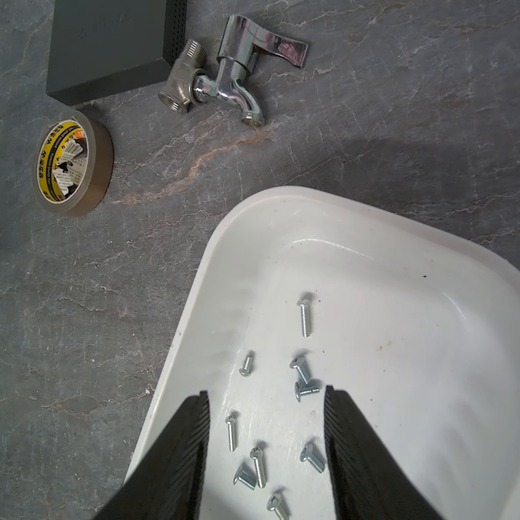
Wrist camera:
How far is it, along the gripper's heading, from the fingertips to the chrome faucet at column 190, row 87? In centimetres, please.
20.3 cm
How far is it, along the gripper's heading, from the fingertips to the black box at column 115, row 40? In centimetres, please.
26.7 cm
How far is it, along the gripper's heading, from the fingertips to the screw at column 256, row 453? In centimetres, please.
6.2 cm
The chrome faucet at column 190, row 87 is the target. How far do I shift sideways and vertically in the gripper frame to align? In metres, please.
0.064 m to the left; 0.093 m up
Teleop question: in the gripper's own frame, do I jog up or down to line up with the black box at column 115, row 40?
Up
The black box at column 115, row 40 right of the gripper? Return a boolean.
False
